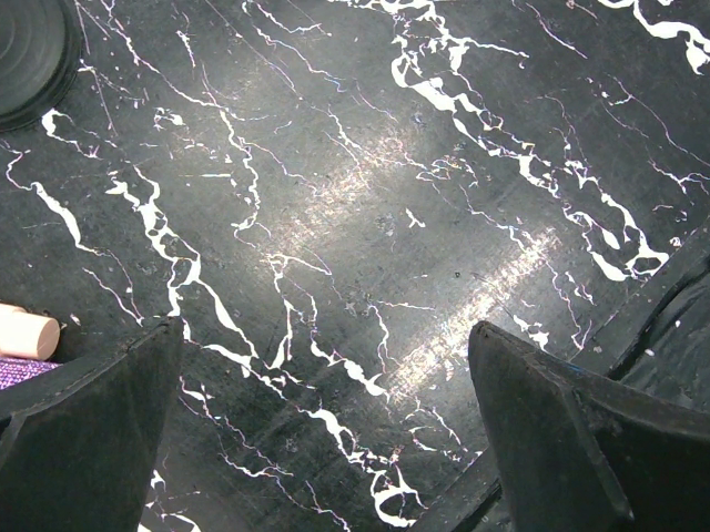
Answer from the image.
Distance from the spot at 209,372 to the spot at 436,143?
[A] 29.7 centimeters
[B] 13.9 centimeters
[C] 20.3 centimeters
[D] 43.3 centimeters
[C] 20.3 centimeters
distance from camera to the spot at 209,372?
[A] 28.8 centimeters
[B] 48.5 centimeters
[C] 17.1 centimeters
[A] 28.8 centimeters
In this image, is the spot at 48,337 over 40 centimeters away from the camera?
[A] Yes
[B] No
[B] No
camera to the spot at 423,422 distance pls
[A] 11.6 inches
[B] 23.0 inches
[A] 11.6 inches
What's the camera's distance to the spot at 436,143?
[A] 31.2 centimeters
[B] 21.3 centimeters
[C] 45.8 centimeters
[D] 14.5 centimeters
[A] 31.2 centimeters
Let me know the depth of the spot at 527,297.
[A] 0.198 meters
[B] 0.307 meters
[B] 0.307 meters
